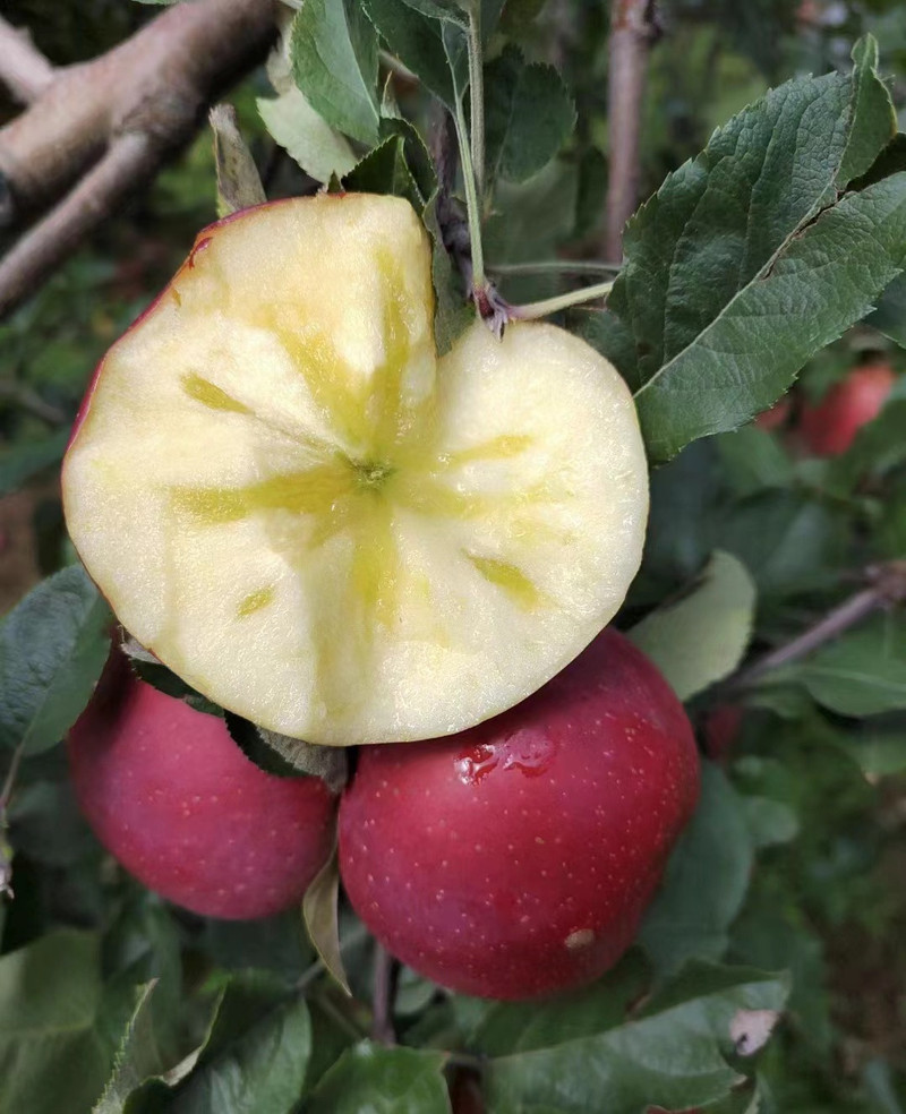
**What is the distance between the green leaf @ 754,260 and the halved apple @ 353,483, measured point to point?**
Roughly 8 cm.

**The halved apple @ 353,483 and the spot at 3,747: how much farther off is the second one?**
Roughly 5 cm.

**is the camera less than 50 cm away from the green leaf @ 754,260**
Yes.

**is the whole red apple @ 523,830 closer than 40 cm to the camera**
Yes.

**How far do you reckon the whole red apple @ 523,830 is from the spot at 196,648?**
Roughly 6 cm.

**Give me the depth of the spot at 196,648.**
Roughly 26 cm.

